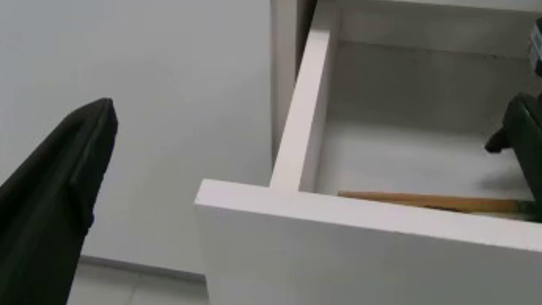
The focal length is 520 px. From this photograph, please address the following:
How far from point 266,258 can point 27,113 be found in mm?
372

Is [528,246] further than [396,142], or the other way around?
[396,142]

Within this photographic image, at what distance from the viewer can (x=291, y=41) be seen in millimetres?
428

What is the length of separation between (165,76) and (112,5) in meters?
0.076

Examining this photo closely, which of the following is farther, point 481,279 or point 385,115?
point 385,115

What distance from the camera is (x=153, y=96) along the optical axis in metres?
0.488

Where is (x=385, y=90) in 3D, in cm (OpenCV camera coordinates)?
(13.2, -7.2, 58.1)

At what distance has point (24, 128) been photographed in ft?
1.804

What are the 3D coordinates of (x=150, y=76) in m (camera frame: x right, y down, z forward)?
(-0.110, -0.071, 0.472)

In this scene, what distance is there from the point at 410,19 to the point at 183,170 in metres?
0.322

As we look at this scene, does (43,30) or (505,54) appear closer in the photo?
(43,30)

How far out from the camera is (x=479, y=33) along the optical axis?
60.9 cm

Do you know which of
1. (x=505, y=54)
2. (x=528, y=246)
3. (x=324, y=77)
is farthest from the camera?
(x=505, y=54)

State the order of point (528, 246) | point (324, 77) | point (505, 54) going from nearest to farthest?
1. point (528, 246)
2. point (324, 77)
3. point (505, 54)

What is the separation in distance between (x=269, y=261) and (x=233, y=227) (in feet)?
0.107

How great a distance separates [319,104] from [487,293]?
0.717 ft

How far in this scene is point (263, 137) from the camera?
0.497 metres

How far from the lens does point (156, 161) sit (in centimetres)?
54.5

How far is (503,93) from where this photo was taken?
1.911ft

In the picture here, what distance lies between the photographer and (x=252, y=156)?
1.693 ft

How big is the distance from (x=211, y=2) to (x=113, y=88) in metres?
0.142

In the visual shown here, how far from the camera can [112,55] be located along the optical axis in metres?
0.465

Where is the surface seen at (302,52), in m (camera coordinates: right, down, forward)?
(0.030, -0.093, 0.469)
